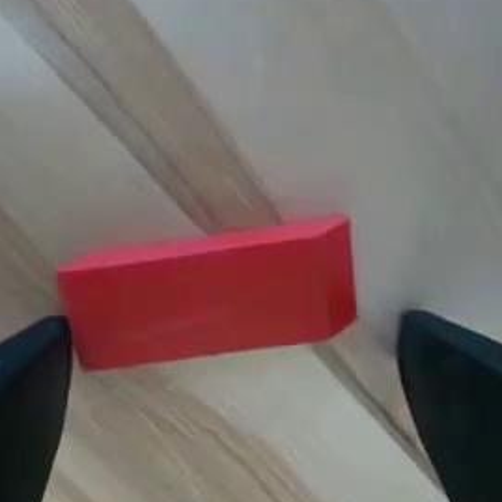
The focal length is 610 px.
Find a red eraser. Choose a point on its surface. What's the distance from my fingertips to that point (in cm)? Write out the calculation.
Where the fingertips would meet: at (237, 344), depth ≈ 11.0 cm
Red eraser: at (249, 290), depth ≈ 9.4 cm
Ahead = object depth - fingertip depth = 9.4 - 11.0 = -1.6 cm
Right of the fingertips ≈ 0.0 cm
Down from the fingertips ≈ -1.1 cm
Total distance = sqrt(ahead^2 + right^2 + down^2) = sqrt((-1.6)^2 + 0.0^2 + (-1.1)^2) = 1.9 cm
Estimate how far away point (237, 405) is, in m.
0.111
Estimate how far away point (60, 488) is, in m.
0.122
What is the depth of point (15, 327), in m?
0.108
